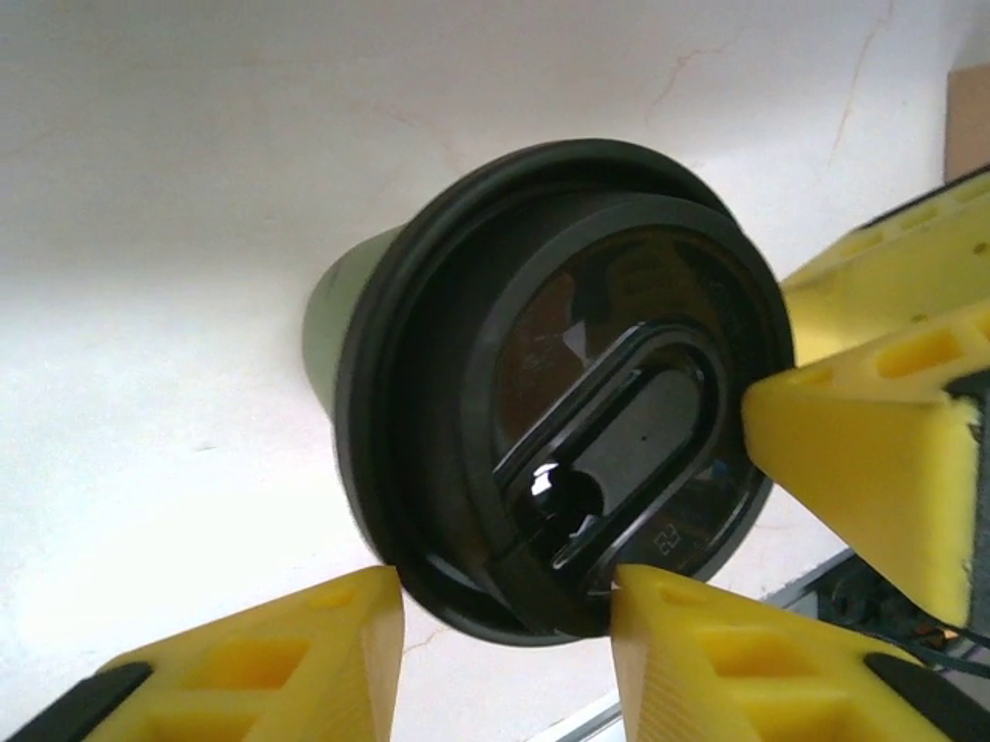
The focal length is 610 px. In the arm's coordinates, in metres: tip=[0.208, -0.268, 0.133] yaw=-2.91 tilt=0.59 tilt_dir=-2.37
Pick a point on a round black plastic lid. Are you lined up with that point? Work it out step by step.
Round black plastic lid: pixel (562, 333)
Going straight down, the gripper lands at: (506, 596)
Error right in the picture: about 0.010 m
Error up in the picture: about 0.041 m
Picture right, in the arm's axes = (cos(yaw), sin(yaw)) = (cos(-2.91), sin(-2.91)) = (-0.973, -0.230)
Picture up, in the arm's axes = (-sin(yaw), cos(yaw)) = (0.230, -0.973)
Move = error right * picture right + error up * picture up = 0.010 * (-0.973, -0.230) + 0.041 * (0.230, -0.973) = (0.000, -0.042) m
Target = tip + move = (0.208, -0.268) + (0.000, -0.042) = (0.208, -0.310) m
Distance to move = sqrt(0.000^2 + (-0.042)^2) = 0.042 m
Lined up (within 0.02 m)? 0.042 >= 0.02, so no
